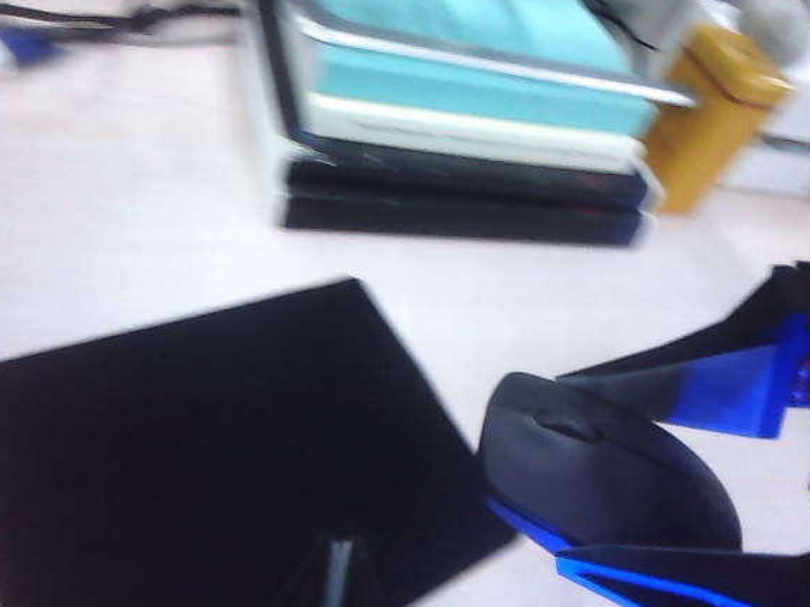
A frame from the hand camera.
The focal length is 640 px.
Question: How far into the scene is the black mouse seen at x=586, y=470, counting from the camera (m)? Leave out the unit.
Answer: 0.192

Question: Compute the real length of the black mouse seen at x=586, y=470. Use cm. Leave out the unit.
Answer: 8.6

